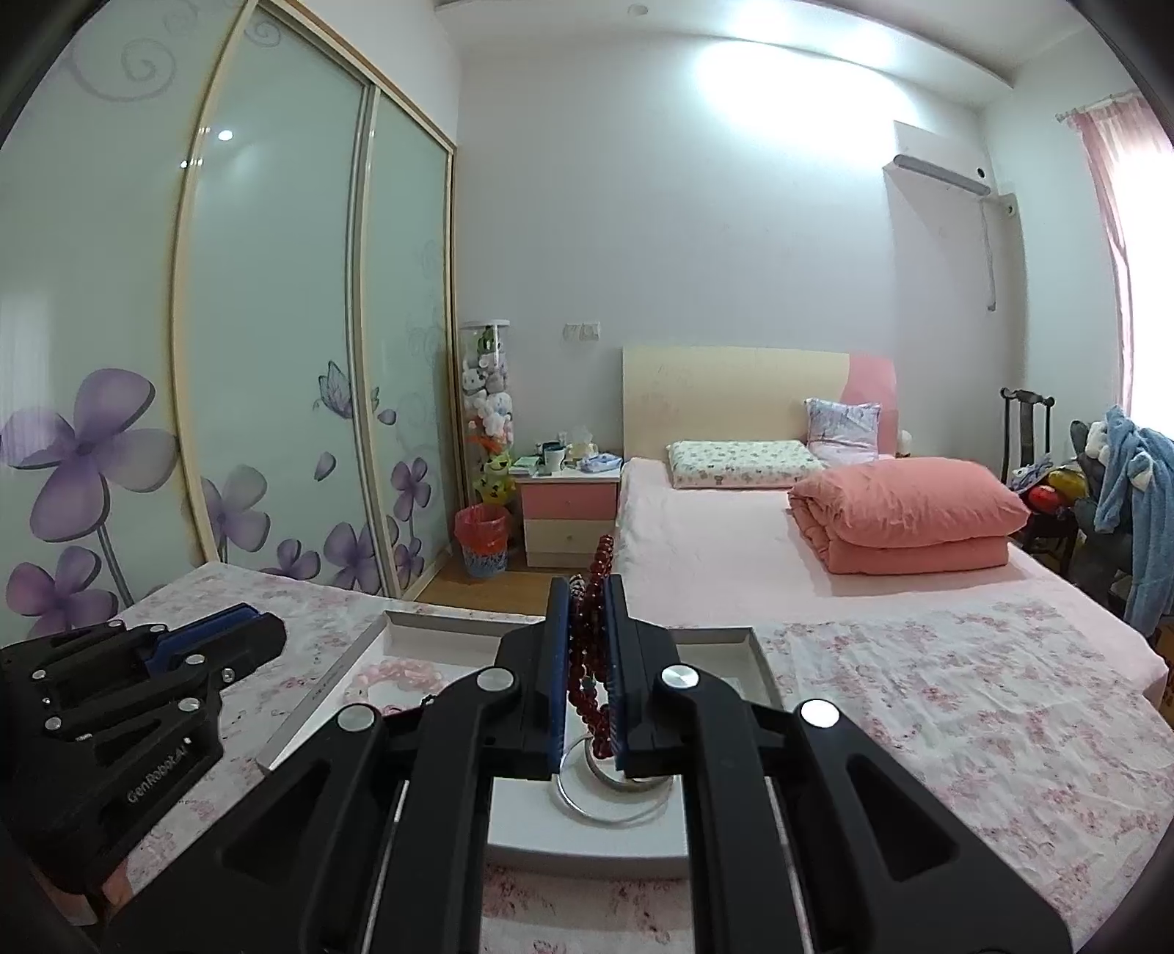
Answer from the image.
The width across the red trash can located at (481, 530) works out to 9.1 inches.
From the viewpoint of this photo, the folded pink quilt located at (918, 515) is 37.1 inches away.
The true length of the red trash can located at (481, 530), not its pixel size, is 13.9 inches.
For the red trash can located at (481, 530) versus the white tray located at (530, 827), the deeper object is the red trash can.
